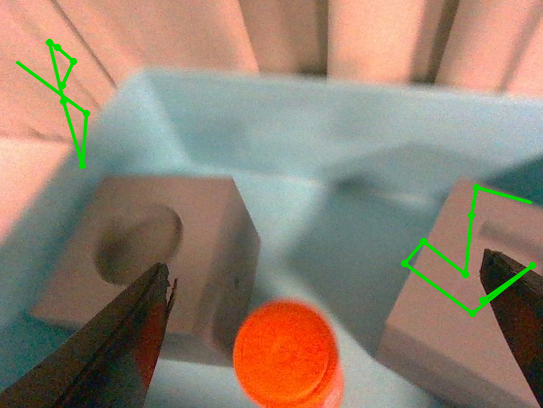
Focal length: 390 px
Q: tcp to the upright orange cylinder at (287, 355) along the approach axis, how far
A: 2.6 cm
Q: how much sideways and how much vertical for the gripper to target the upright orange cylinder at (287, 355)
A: 0.4 cm left, 7.2 cm down
